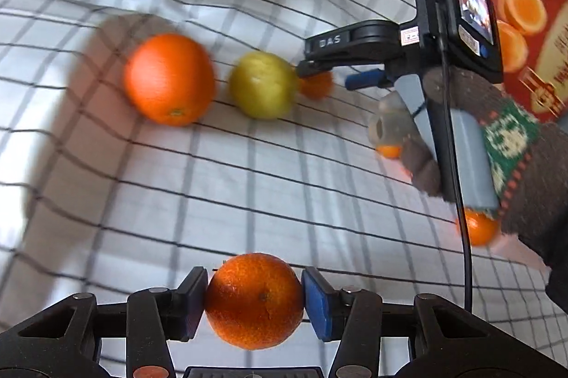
### Is the lemon's width under 3 cm?
No.

### How far is the mandarin located at x=253, y=300 away from the checked cloth located at x=21, y=146?
About 17.1 cm.

### Along the viewing direction, how far away is the mandarin?
About 12.0 cm.

### Pick the nearer of the checked cloth and the lemon.
The checked cloth.

